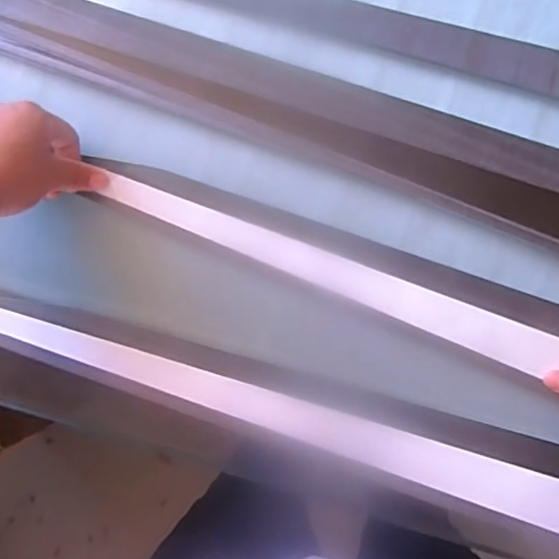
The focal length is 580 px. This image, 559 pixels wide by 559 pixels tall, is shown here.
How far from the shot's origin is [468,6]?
471 mm

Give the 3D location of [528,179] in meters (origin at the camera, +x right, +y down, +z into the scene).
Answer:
(0.212, -0.086, 0.460)

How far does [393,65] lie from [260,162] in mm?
142

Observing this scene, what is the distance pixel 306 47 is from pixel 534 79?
0.648 ft

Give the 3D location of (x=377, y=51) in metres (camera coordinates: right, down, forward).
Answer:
(0.088, -0.200, 0.479)

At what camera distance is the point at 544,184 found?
458mm

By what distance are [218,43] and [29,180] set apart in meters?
0.185

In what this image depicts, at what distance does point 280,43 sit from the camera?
1.576 ft

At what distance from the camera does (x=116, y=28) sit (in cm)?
48.8

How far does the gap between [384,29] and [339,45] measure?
0.042 meters

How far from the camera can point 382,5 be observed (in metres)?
0.478

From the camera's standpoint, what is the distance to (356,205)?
48.5cm

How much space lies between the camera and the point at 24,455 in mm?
1350

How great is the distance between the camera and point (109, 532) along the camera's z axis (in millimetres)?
1362

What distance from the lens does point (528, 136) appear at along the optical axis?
0.472m

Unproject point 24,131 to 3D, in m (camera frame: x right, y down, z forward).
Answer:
(-0.176, -0.107, 0.419)

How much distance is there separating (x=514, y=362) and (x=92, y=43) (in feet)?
1.477
